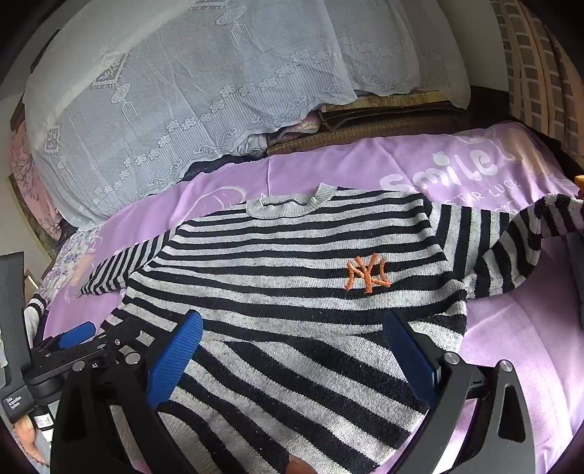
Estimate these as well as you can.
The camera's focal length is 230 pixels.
From where the camera stands, is pixel 176,189 or pixel 302,273 closer?
=> Pixel 302,273.
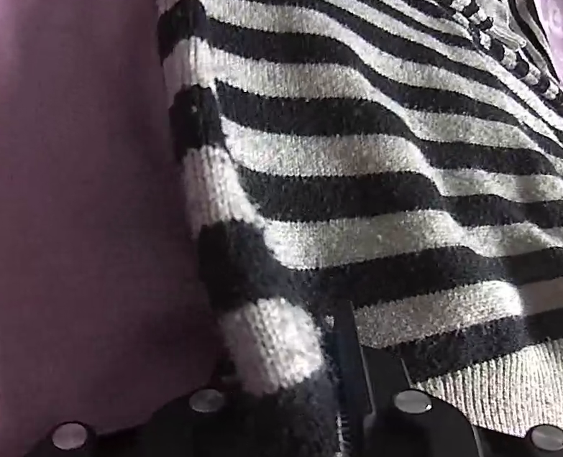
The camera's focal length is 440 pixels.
From where the camera stands, is pixel 71,357 or pixel 229,106 closer?
=> Pixel 71,357.
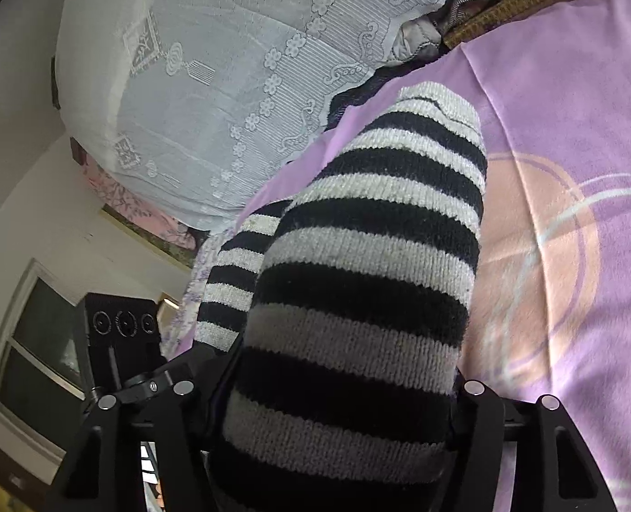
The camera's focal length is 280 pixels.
From where the camera stands, is pixel 174,409 or pixel 336,193 closer?
=> Pixel 174,409.
